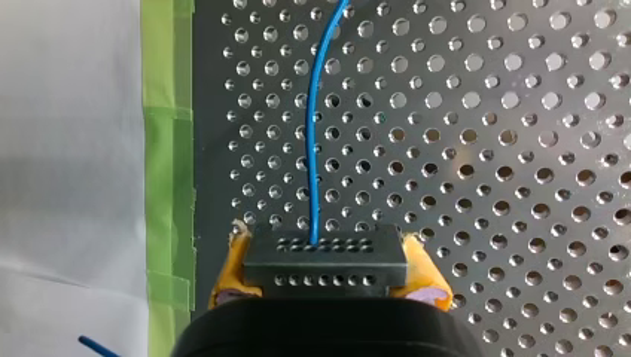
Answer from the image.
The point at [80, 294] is 0 millimeters above the tabletop.
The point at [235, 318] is 187 millimeters above the tabletop.
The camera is 247 millimeters above the tabletop.
